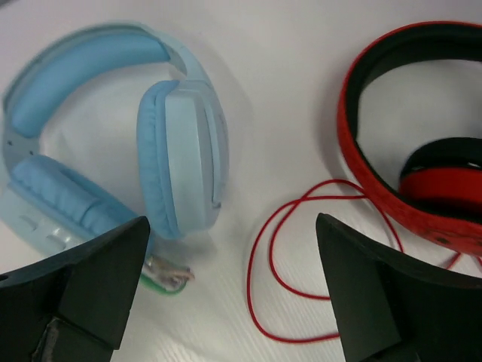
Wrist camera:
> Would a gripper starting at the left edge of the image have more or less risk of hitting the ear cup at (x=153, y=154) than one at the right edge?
more
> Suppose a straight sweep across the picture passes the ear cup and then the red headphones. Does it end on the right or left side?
right
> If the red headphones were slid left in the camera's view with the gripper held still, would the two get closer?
yes
